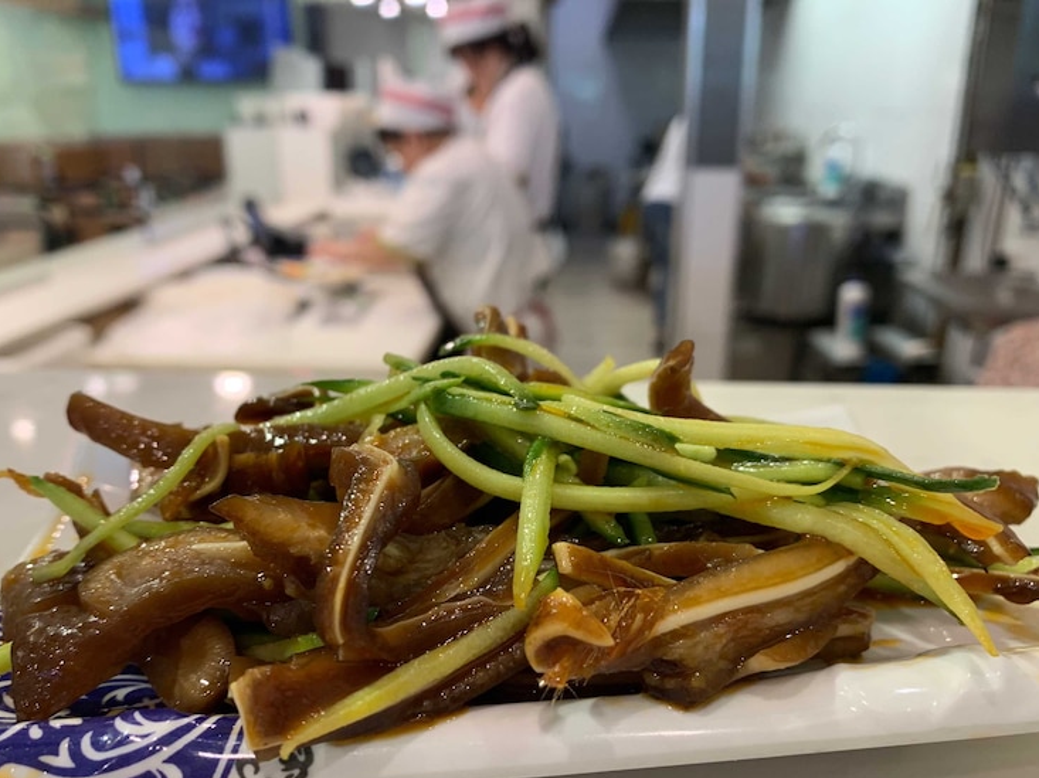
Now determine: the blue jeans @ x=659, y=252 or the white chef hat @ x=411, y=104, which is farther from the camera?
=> The blue jeans.
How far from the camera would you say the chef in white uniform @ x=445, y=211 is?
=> About 3.06m.
